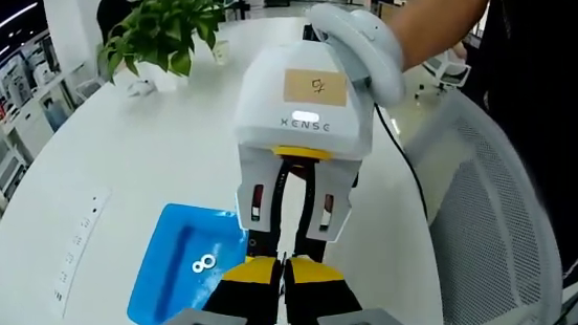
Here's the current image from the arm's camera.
Query: Determine the length of the tan sticker. In meters, please.
Result: 0.025 m
Query: Quick one: depth of the tan sticker in meters?
Result: 0.085 m
Query: Distance from camera: which is greater, the potted plant or the blue container?
Result: the potted plant
